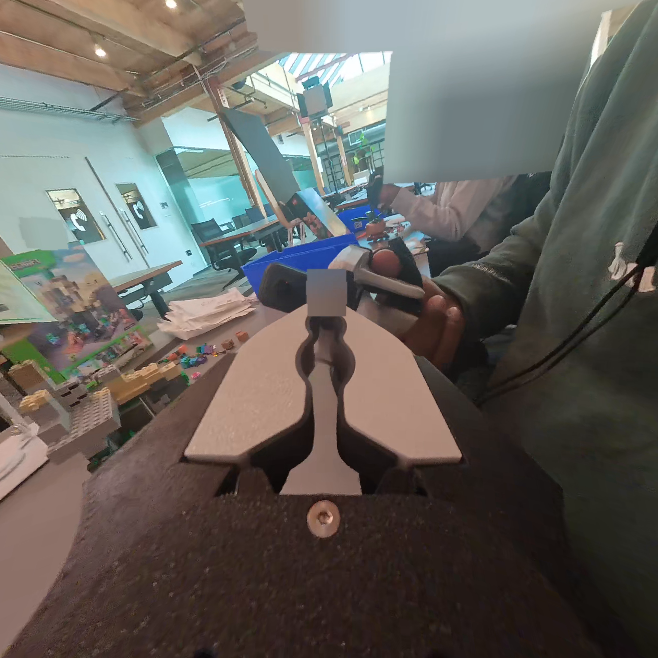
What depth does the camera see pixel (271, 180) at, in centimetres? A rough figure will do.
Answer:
109 centimetres
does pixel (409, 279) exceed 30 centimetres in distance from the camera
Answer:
No
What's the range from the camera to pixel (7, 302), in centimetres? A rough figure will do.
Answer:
39 centimetres
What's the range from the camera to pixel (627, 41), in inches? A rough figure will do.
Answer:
7 inches
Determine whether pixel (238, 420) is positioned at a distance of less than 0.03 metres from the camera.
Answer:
No
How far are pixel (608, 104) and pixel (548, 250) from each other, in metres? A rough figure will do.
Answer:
0.09 metres
